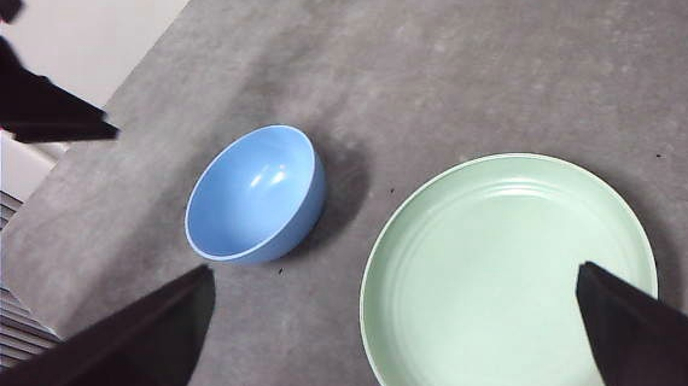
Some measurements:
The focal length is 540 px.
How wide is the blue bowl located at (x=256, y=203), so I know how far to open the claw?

Approx. 0.131 m.

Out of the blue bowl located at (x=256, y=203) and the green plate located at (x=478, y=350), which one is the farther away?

The blue bowl.

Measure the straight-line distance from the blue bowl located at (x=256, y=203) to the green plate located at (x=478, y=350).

Approx. 0.269 m.

